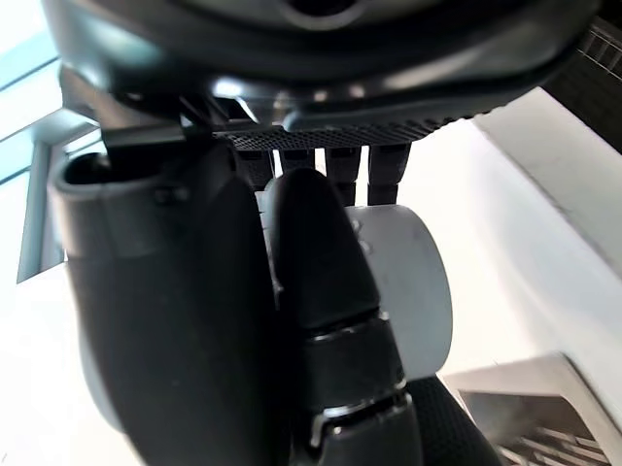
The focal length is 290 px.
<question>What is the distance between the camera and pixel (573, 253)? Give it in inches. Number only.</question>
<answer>6.3</answer>
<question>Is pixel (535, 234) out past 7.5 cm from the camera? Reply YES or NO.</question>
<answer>YES</answer>
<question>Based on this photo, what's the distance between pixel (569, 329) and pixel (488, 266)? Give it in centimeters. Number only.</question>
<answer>7.2</answer>
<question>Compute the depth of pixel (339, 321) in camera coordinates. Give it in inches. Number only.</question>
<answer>2.4</answer>
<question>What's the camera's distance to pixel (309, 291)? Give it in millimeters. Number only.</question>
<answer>64</answer>
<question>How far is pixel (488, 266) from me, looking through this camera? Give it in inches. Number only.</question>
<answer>9.7</answer>
